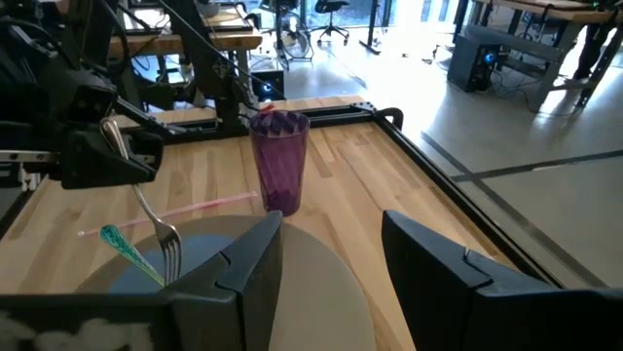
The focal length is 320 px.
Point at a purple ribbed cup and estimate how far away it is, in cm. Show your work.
Pixel: (277, 127)
Opposite edges: (255, 159), (304, 165)
Apparent size = √((304 - 255)² + (165 - 159)²) = 49 px
Physical size ≈ 7.3 cm
Depth = focal length × physical size / apparent size = 320 × 7.3 / 49 = 47.7 cm
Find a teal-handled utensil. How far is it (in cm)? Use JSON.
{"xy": [111, 235], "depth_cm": 35.9}
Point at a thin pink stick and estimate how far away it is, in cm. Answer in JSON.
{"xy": [204, 205], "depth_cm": 54.7}
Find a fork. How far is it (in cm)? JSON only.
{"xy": [171, 237], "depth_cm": 32.7}
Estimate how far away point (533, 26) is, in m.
3.18
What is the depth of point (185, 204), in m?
0.55
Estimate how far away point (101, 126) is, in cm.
32.3
